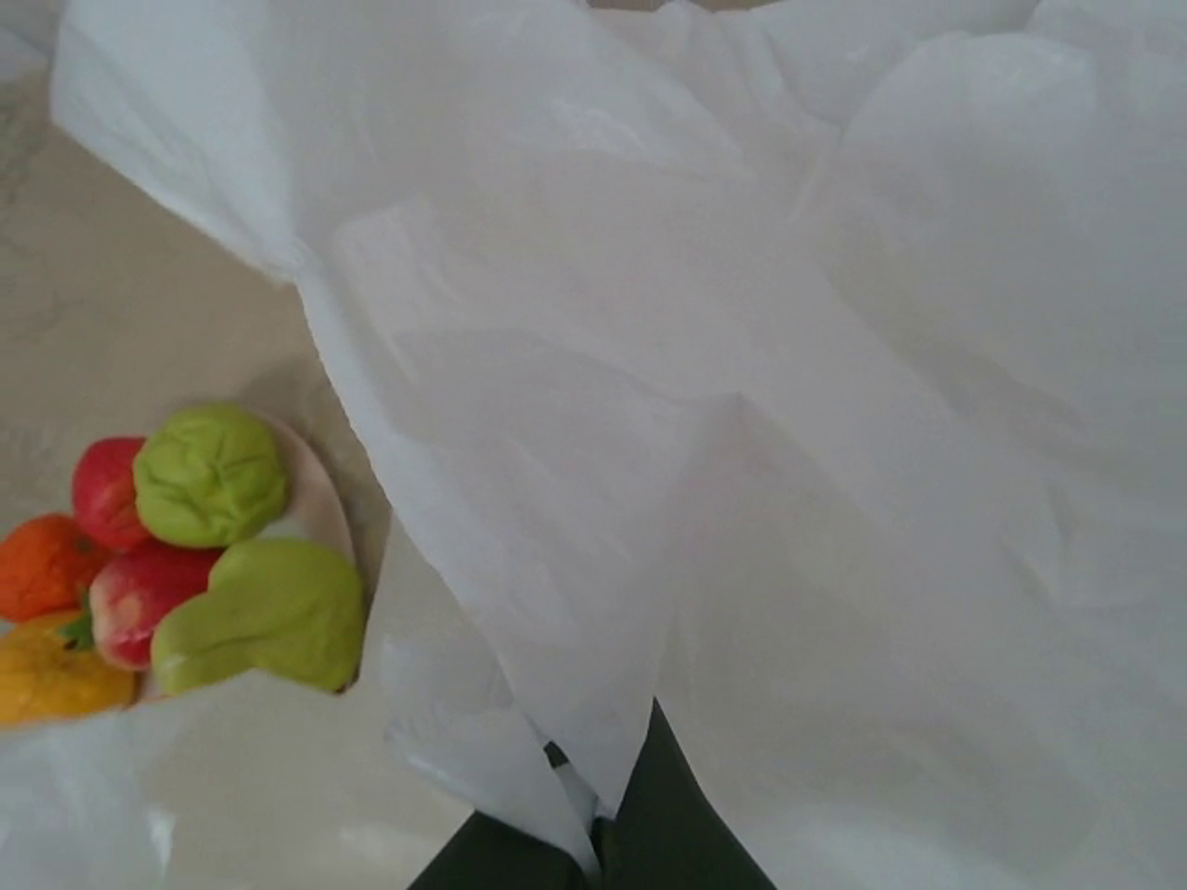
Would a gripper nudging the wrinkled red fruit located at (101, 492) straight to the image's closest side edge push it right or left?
left
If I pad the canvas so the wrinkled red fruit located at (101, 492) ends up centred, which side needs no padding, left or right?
right
